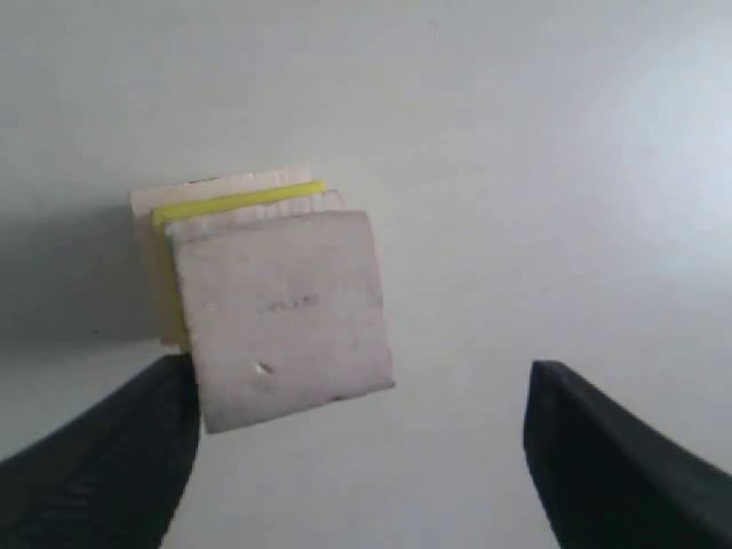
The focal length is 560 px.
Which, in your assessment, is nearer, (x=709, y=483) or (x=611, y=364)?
(x=709, y=483)

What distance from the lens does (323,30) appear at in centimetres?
33.8

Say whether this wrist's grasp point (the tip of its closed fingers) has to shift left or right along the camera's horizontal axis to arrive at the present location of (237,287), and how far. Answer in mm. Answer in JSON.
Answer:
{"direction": "left", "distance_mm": 26}

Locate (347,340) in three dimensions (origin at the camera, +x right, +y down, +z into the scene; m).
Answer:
(-0.003, 0.019, 0.116)

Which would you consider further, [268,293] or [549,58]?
[549,58]

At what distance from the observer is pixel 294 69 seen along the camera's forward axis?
0.33 meters

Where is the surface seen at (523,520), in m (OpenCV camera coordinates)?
(0.110, 0.188, 0.392)

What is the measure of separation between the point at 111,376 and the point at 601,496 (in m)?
0.29

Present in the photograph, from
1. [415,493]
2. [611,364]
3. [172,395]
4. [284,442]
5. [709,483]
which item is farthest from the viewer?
[611,364]

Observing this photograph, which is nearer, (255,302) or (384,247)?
(255,302)

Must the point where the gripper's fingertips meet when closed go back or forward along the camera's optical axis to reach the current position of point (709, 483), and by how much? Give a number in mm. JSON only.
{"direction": "back", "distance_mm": 45}

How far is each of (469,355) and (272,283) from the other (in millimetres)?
286

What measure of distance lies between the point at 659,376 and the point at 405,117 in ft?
0.88

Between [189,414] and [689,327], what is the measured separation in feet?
1.37

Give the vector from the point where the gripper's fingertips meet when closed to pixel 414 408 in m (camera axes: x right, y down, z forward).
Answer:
(0.031, 0.072, 0.246)

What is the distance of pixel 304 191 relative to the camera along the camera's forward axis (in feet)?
0.67

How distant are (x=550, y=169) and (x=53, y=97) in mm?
304

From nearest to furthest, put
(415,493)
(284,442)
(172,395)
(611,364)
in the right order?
(172,395) < (284,442) < (415,493) < (611,364)

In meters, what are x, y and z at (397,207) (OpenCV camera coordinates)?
(0.021, -0.026, 0.355)

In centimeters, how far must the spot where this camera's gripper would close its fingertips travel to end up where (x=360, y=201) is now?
23.7

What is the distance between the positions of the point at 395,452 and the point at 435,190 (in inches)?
6.70

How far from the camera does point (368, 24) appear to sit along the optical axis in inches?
13.60

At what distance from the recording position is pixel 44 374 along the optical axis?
30.4 cm

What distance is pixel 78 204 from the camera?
305mm

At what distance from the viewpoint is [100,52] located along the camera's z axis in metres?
0.30

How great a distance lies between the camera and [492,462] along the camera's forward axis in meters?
0.38

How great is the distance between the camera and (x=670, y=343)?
1.379ft
